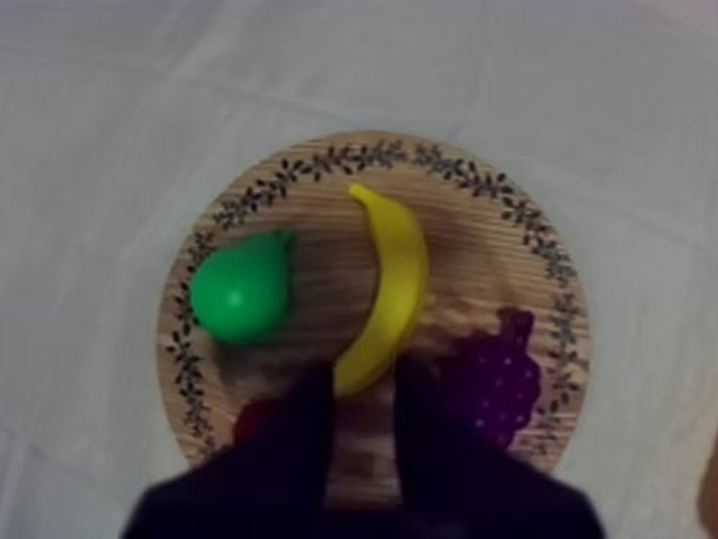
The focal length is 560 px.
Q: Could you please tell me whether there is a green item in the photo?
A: Yes, there is.
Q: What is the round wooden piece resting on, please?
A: A white cloth.
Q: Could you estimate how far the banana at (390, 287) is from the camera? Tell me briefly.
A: Somewhere near 35.6 cm.
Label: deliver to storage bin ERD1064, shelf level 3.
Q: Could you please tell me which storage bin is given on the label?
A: The label gives storage bin ERD1064.
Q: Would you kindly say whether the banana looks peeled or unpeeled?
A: The banana looks unpeeled.
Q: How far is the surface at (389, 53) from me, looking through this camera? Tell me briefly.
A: Roughly 42.1 cm.
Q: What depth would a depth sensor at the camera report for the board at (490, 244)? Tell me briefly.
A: It's 38.3 cm away.
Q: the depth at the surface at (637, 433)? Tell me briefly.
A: Roughly 36.1 cm from the viewpoint.
